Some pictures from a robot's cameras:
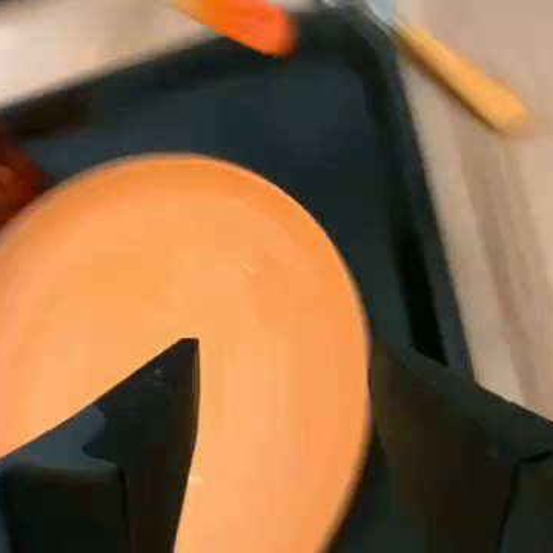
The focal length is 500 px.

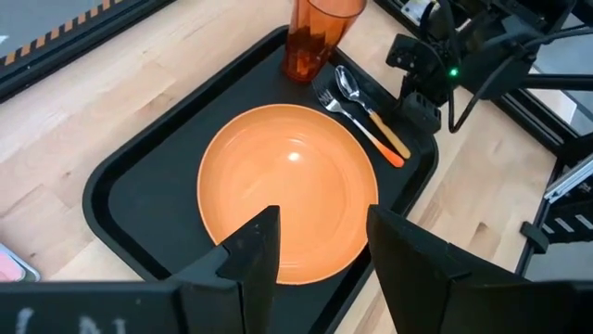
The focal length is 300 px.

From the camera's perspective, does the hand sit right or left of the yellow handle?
left

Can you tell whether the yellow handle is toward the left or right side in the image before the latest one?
right

